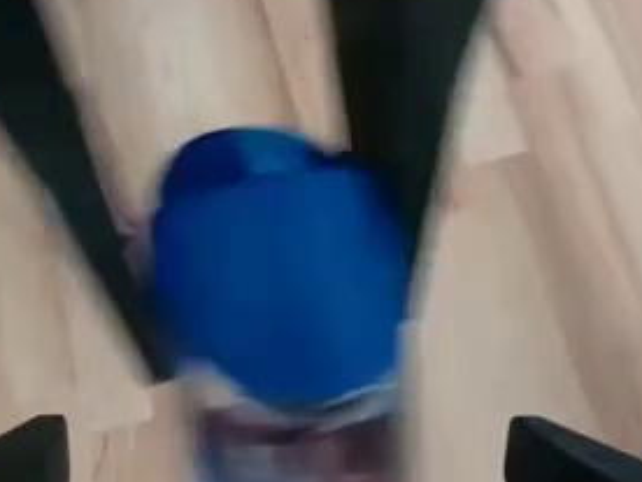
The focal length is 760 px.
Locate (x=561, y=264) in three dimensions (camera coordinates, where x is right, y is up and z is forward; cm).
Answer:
(14.4, -1.6, 47.8)

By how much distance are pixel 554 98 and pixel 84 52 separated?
0.34 metres

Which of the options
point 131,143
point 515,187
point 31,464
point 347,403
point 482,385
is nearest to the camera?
point 31,464

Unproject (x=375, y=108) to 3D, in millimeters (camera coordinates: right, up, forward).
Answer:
(8, 21, 128)

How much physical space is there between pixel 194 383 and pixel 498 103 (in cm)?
44.7

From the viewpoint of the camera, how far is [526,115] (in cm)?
51.8

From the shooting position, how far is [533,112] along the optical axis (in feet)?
1.70

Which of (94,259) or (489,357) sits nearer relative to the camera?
(94,259)

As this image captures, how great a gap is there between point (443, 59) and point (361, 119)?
1.7cm

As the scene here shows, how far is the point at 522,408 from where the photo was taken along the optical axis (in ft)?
1.47

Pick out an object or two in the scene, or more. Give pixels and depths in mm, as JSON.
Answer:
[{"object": "bottle", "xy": [277, 357], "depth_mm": 107}]

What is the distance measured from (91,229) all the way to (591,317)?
1.321 ft

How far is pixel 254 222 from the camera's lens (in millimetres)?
111

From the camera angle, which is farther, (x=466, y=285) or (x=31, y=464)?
(x=466, y=285)

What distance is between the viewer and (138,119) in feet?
1.78

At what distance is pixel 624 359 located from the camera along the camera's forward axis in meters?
0.45

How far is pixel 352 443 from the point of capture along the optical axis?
11.0cm

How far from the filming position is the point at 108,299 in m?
0.12
